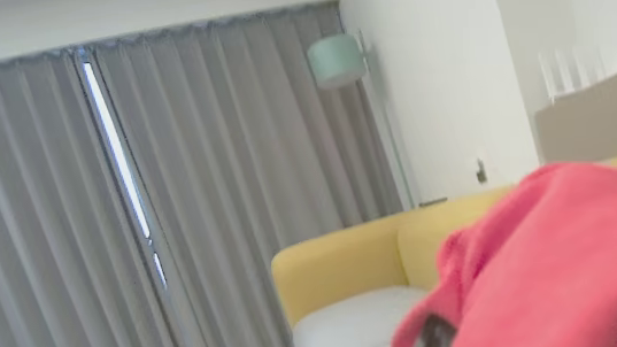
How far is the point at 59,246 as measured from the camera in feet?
11.226

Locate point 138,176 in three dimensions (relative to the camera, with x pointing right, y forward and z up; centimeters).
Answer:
(-91.1, 352.7, -3.8)

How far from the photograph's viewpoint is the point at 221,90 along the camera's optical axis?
11.929 feet

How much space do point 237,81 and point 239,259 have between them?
3.409ft

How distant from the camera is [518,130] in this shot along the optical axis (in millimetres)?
1904

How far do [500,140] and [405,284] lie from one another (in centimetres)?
91.8

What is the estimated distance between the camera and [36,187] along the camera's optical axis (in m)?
3.457

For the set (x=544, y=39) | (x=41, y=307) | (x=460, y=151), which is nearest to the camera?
(x=544, y=39)

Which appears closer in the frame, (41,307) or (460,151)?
(460,151)

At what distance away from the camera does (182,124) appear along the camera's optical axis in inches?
141.24

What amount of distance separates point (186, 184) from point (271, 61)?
88.1 centimetres

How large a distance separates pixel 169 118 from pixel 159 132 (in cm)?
9.7

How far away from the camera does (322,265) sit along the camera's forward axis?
8.863 feet

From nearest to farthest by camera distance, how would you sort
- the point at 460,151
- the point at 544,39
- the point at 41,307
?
the point at 544,39
the point at 460,151
the point at 41,307

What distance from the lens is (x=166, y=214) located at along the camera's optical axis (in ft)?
11.513

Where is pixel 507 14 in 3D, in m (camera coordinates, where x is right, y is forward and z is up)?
(0.644, 1.862, 0.528)

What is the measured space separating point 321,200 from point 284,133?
1.461 ft

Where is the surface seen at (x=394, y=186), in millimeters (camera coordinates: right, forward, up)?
(544, 3658, -76)

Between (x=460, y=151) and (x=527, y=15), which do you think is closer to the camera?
(x=527, y=15)

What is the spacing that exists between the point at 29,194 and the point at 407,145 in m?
2.015

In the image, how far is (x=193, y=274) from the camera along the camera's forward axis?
136.62 inches

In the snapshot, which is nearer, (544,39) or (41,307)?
(544,39)

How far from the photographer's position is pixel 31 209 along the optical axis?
343.7cm
